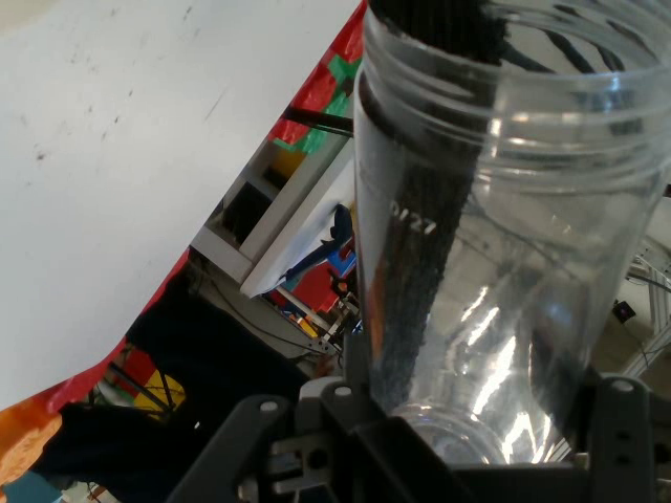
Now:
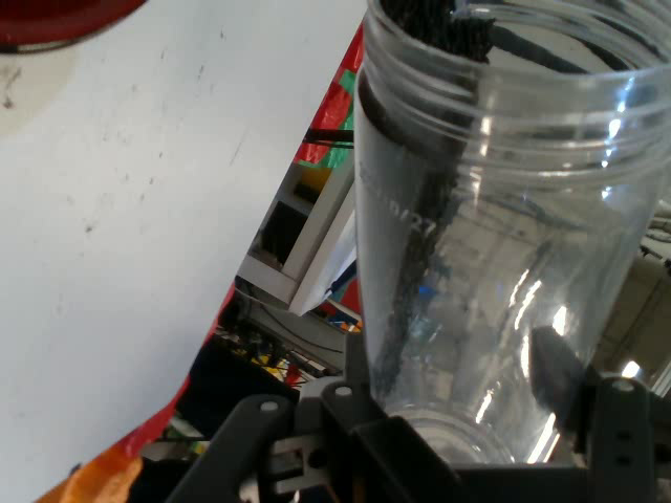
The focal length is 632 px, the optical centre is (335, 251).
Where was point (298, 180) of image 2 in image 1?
[269, 164]
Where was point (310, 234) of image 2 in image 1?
[274, 216]
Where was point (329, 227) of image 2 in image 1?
[294, 213]
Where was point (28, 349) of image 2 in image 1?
out of view
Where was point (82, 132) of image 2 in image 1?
[48, 47]
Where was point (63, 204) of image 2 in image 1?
[16, 123]
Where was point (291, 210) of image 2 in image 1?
[258, 192]
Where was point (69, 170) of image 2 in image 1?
[28, 86]
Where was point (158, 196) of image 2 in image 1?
[122, 138]
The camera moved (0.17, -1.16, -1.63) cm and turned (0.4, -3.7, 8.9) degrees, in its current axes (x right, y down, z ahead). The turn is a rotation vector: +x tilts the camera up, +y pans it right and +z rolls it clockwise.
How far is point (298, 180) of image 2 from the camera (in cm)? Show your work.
Match in image 1: (269, 164)
Lens distortion: small
Without the rotation = (269, 164) rotated by (-0.4, 3.7, -8.9) degrees = (298, 177)
Parallax in y = 177 - 180 = -3 px, too small to triangulate
Estimated depth: about 225.6 cm
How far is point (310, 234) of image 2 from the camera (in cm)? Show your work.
Match in image 1: (274, 216)
Lens distortion: small
Without the rotation = (274, 216) rotated by (-0.4, 3.7, -8.9) degrees = (311, 227)
Parallax in y = 227 - 234 = -7 px, too small to triangulate
Estimated depth: about 112.9 cm
